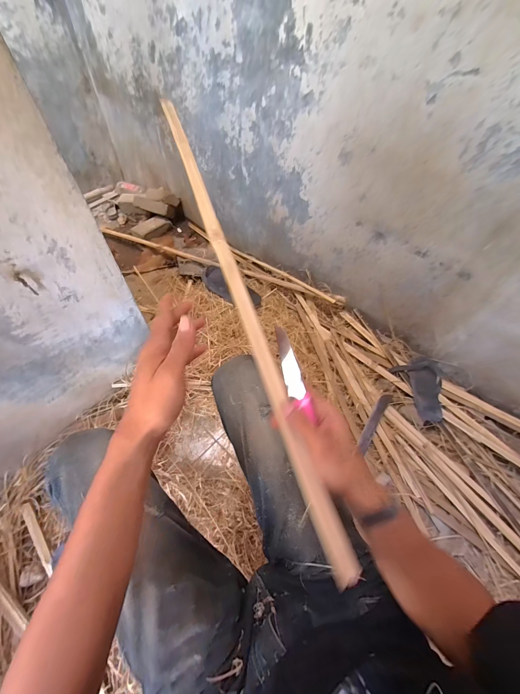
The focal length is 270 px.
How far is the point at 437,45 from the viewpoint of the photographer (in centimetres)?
59.4

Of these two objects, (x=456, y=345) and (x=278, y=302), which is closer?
(x=456, y=345)

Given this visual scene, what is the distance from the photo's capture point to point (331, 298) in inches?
43.12

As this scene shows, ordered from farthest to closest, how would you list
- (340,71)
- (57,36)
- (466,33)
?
(57,36), (340,71), (466,33)

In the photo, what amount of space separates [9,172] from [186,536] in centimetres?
66.3

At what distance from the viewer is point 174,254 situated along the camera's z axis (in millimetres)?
1375

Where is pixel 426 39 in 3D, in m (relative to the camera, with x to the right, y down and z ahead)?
(0.368, -0.677, 0.600)

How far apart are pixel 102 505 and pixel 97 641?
0.373 feet

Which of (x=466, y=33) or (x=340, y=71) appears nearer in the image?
(x=466, y=33)

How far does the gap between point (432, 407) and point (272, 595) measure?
0.751 metres

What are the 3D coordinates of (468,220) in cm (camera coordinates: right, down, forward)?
(55.7, -33.8, 72.6)

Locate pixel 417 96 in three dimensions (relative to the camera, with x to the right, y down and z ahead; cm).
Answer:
(38.6, -61.1, 66.4)

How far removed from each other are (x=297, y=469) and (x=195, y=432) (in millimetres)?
669

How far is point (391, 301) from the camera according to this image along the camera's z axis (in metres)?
1.029

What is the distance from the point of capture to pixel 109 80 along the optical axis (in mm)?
1378

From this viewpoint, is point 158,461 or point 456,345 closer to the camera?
point 158,461

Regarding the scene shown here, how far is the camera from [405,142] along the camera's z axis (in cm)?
72.7

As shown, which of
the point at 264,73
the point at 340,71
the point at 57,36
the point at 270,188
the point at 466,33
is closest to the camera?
the point at 466,33

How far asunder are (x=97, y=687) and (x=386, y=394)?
93.9 centimetres

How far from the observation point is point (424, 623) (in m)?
0.319

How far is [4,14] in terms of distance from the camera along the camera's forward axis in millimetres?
1182

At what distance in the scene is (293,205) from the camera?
1.073m

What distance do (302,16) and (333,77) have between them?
0.161m
